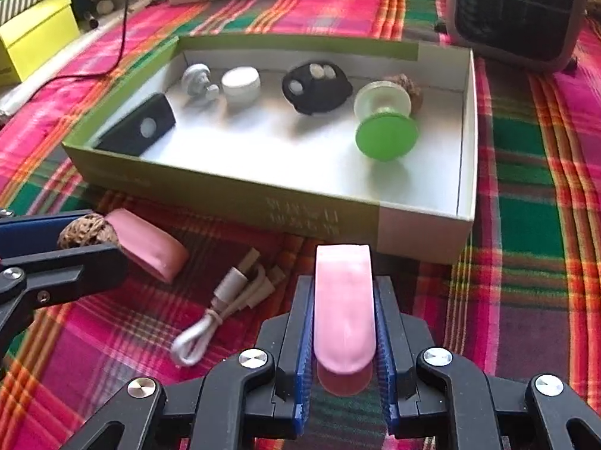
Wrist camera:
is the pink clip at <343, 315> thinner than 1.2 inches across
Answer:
Yes.
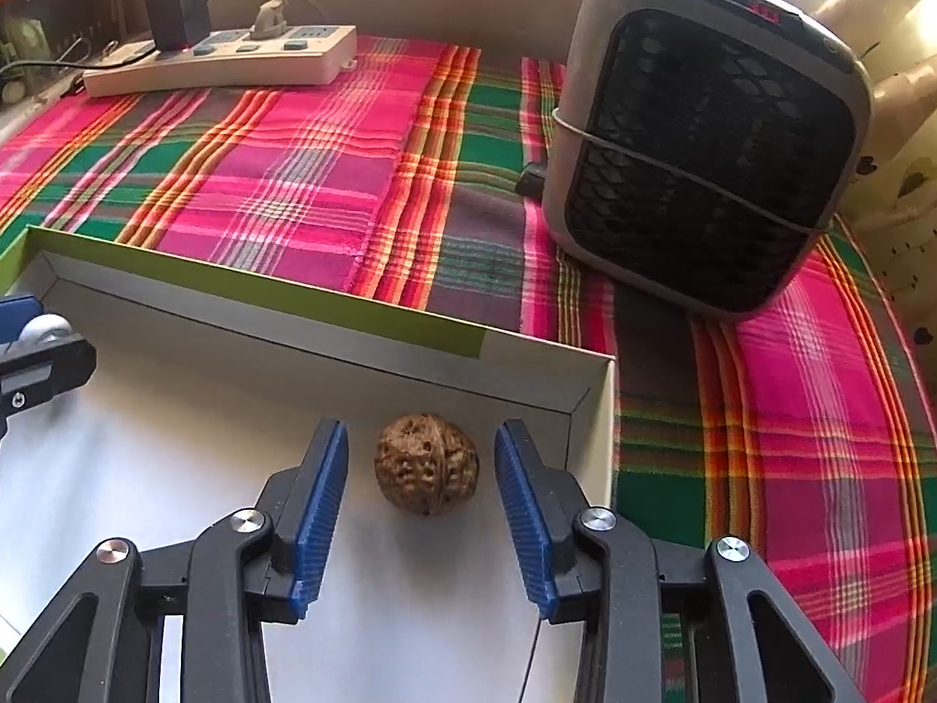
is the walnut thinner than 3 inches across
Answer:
Yes.
